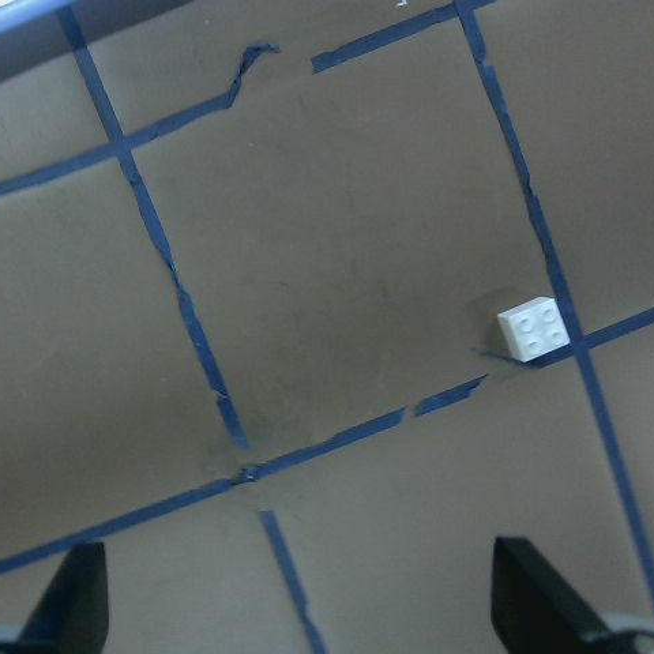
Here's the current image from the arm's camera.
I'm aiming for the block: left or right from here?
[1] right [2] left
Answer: 1
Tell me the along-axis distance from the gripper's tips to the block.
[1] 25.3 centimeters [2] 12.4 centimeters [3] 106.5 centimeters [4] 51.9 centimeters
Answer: 1
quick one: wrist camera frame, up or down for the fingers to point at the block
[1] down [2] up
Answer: 2
